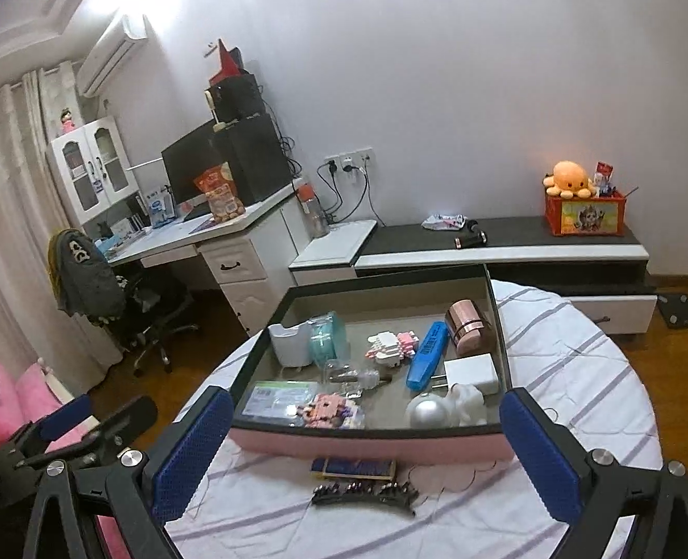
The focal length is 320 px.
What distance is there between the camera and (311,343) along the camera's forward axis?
36.8 centimetres

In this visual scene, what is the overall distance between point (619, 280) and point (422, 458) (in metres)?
1.130

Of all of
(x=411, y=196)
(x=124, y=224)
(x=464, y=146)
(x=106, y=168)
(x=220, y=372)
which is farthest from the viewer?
(x=124, y=224)

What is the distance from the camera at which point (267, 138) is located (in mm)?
1331

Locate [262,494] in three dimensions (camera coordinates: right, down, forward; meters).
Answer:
(-0.082, 0.204, 0.250)

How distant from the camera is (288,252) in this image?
4.555ft

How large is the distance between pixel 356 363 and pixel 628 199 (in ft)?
4.764

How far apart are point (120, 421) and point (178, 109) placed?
6.674 ft

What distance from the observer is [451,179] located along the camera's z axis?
1292 millimetres

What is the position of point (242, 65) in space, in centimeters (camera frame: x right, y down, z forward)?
(-48.2, -99.7, 118.6)

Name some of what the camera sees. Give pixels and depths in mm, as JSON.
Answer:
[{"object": "black toothed hair clip", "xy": [365, 492], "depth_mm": 225}, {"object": "dark blue flat case", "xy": [355, 467], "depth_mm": 245}, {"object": "low cabinet", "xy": [500, 251], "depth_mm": 1047}, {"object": "copper tin", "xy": [467, 324], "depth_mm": 307}, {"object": "white block", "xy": [471, 373], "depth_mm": 277}, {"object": "blue bar", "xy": [426, 348], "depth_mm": 333}]

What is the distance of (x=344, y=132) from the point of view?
1.346 metres

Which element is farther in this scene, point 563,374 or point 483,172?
point 483,172

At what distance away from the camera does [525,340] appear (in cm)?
31.1

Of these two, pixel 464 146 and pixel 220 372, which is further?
pixel 464 146

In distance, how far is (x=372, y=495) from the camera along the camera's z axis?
21.9cm

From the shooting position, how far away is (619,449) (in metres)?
0.165

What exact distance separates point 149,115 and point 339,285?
6.933 ft
